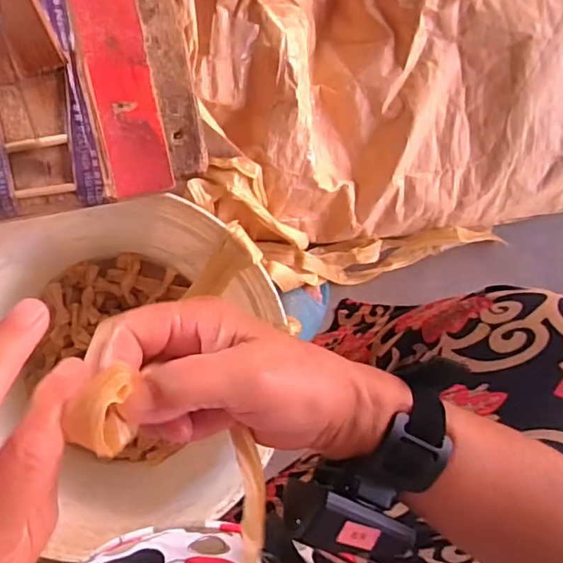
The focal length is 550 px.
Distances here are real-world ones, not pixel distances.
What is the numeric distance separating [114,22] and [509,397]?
0.40 metres

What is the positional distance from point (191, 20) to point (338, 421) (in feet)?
1.80

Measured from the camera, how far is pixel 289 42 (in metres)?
0.67

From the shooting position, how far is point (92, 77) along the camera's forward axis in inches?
14.62

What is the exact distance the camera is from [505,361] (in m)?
0.44

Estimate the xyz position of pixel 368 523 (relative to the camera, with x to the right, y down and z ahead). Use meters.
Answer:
(0.043, 0.125, 0.292)

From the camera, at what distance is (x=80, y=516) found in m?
0.48

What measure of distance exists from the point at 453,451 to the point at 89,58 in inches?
13.13

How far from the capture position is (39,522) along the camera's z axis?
22.2cm

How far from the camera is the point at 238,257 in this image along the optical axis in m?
0.46

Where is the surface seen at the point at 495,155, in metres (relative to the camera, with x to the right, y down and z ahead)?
(0.293, -0.177, 0.813)

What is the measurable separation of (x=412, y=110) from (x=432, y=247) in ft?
0.73

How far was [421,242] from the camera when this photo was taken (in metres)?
0.88

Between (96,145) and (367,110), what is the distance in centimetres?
50.4

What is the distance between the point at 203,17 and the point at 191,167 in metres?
0.34

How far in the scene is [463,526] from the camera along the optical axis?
0.31m

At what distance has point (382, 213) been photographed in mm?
825

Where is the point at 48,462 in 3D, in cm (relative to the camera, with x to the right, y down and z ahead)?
(-9.0, 6.9, 20.4)
